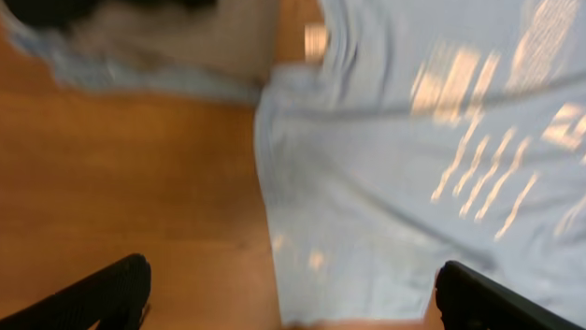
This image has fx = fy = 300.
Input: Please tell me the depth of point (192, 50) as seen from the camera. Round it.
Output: The depth is 0.27 meters.
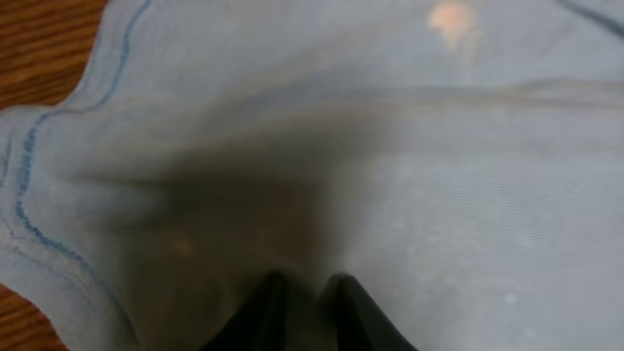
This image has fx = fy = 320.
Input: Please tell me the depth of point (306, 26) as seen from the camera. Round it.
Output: The depth is 0.10 meters.
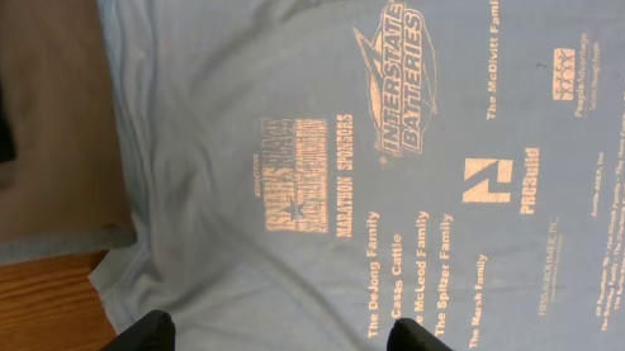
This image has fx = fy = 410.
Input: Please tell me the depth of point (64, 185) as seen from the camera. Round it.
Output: The depth is 0.24 meters.
